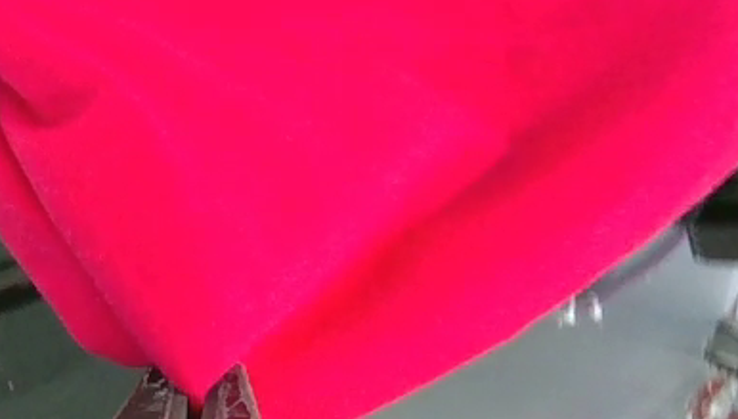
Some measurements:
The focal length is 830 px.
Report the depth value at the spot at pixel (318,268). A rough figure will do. approximately 17 centimetres
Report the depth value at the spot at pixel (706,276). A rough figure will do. approximately 74 centimetres
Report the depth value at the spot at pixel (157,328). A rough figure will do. approximately 14 centimetres
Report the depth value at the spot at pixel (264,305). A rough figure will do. approximately 15 centimetres
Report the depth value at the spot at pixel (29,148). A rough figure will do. approximately 15 centimetres
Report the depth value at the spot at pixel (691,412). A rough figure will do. approximately 83 centimetres
